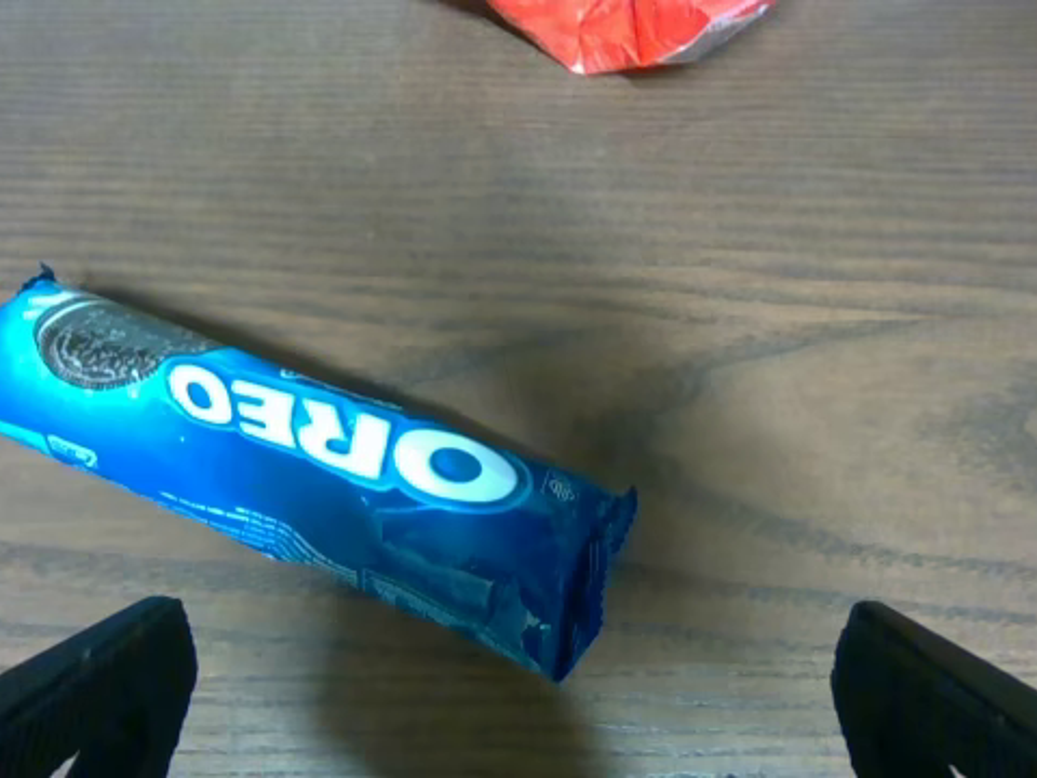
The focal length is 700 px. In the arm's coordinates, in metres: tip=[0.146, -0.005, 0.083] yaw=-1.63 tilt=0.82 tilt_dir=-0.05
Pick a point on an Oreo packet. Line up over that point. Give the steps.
Oreo packet: at (472, 532)
Where the gripper would land: (505, 645)
Error right in the image: about -0.007 m
Error up in the image: about 0.024 m
Image right, in the arm's axes = (cos(yaw), sin(yaw)) = (cos(-1.63), sin(-1.63)) = (-0.059, -0.998)
Image up, in the arm's axes = (-sin(yaw), cos(yaw)) = (0.998, -0.059)
Move = error right * image right + error up * image up = -0.007 * (-0.059, -0.998) + 0.024 * (0.998, -0.059) = (0.024, 0.006) m
New position = tip + move = (0.146, -0.005) + (0.024, 0.006) = (0.170, 0.001) m
Length of the move = sqrt(0.024^2 + 0.006^2) = 0.025 m
Lined up before moving (within 0.02 m)? 0.025 >= 0.02, so no
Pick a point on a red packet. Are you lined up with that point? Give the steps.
Red packet: at (605, 35)
Where the gripper would land: (505, 645)
Error right in the image: about 0.033 m
Error up in the image: about 0.195 m
Image right, in the arm's axes = (cos(yaw), sin(yaw)) = (cos(-1.63), sin(-1.63)) = (-0.059, -0.998)
Image up, in the arm's axes = (-sin(yaw), cos(yaw)) = (0.998, -0.059)
Move = error right * image right + error up * image up = 0.033 * (-0.059, -0.998) + 0.195 * (0.998, -0.059) = (0.193, -0.044) m
New position = tip + move = (0.146, -0.005) + (0.193, -0.044) = (0.339, -0.049) m
Length of the move = sqrt(0.193^2 + (-0.044)^2) = 0.198 m
Lined up (within 0.02 m)? 0.198 >= 0.02, so no
